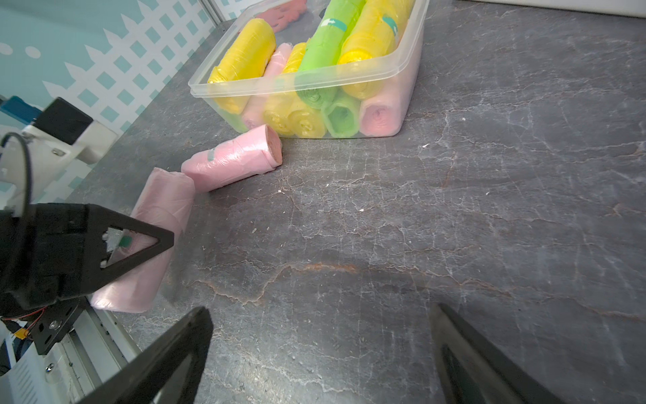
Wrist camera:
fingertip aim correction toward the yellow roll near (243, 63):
left 107 mm / up 101 mm
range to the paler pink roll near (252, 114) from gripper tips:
281 mm
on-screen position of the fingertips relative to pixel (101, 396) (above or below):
above
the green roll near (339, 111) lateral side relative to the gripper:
right
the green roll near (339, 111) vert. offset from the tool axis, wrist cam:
up 54 mm
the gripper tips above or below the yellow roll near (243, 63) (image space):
below
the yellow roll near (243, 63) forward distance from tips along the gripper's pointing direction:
295 mm
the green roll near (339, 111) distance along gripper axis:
201 mm
